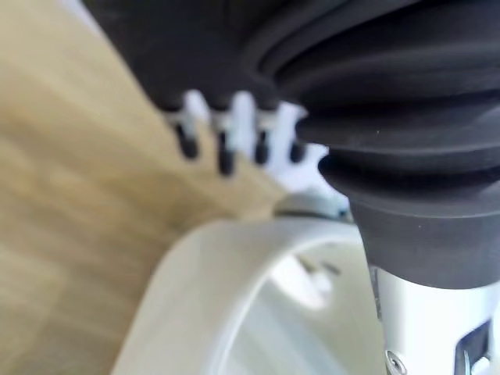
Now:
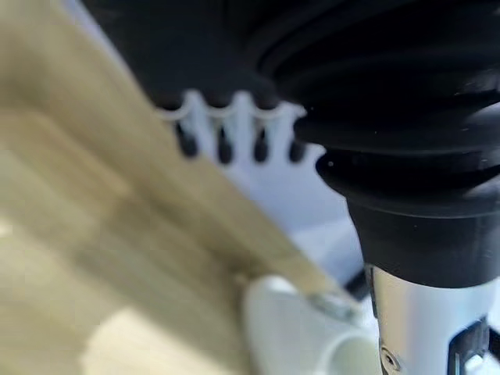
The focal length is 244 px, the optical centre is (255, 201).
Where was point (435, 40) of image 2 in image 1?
on the gripper
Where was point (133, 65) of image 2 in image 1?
on the gripper
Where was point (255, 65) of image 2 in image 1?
on the gripper
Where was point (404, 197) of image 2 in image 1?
on the gripper
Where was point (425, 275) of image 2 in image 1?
on the gripper
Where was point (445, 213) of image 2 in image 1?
on the gripper
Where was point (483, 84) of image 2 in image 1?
on the gripper
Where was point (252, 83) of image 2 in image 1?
on the gripper
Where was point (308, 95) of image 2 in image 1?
on the gripper
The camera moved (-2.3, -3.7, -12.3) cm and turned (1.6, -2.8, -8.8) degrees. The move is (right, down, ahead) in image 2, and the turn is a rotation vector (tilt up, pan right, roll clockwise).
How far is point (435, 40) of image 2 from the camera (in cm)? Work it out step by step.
Same point in image 1: it moves with the camera, so can't triangulate
Depth by eye ≈ 4.8 cm
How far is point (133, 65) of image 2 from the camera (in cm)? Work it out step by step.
Same point in image 1: it moves with the camera, so can't triangulate
Depth by eye ≈ 8.4 cm
